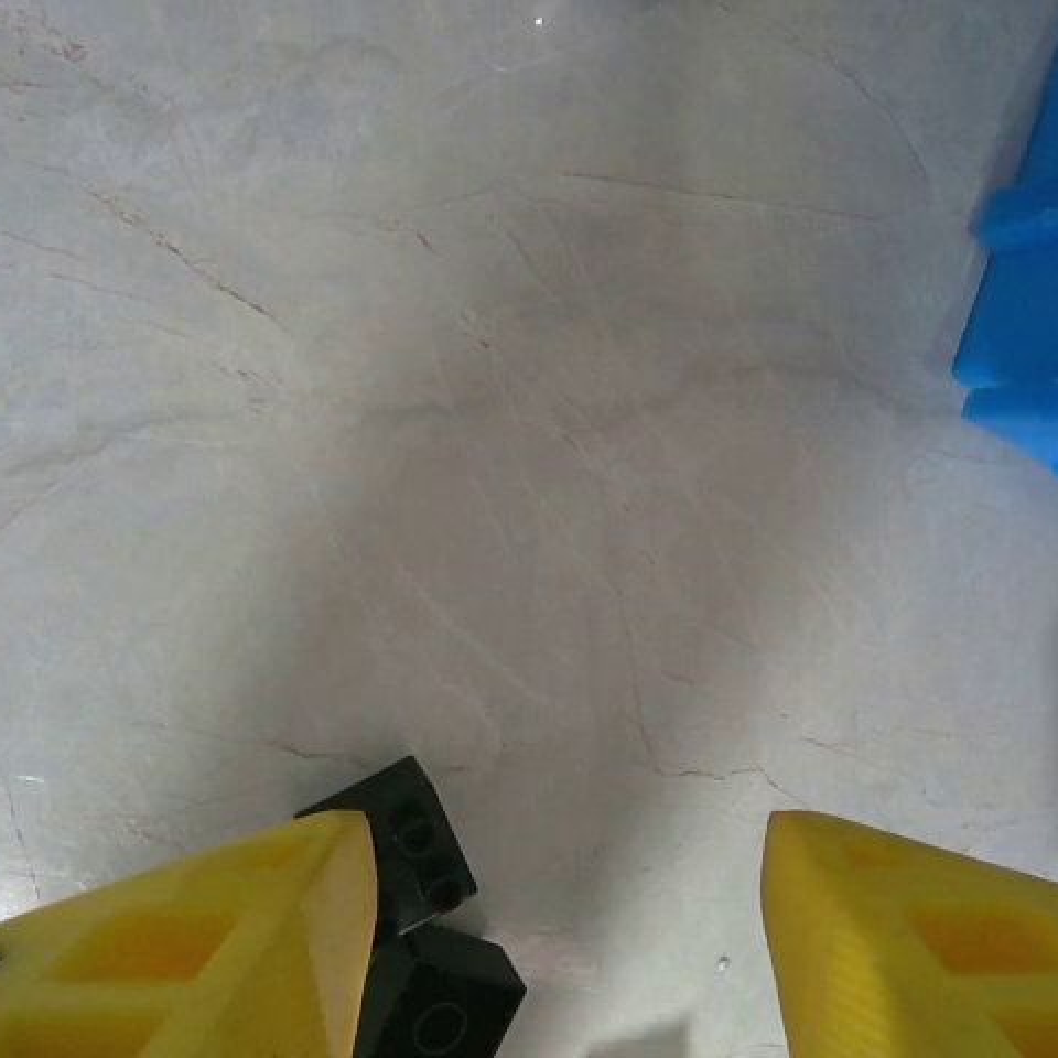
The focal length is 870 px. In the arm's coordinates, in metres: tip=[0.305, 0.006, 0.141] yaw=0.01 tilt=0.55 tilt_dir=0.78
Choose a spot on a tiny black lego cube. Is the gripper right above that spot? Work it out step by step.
Tiny black lego cube: pixel (424, 871)
Spot straight below the gripper: (352, 643)
Gap right in the picture ≈ 0.012 m
Gap up in the picture ≈ -0.051 m
Picture right, in the arm's axes = (cos(yaw), sin(yaw)) = (cos(0.01), sin(0.01)) = (1.000, 0.010)
Picture up, in the arm's axes = (-sin(yaw), cos(yaw)) = (-0.010, 1.000)
Move = gap right · picture right + gap up · picture up = 0.012 · (1.000, 0.010) + (-0.051) · (-0.010, 1.000) = (0.013, -0.051) m
Goal = tip + move = (0.305, 0.006) + (0.013, -0.051) = (0.318, -0.045) m
Length of the move = √(0.013² + (-0.051)²) = 0.053 m
Lined up (within 0.02 m)? 0.053 ≥ 0.02, so no
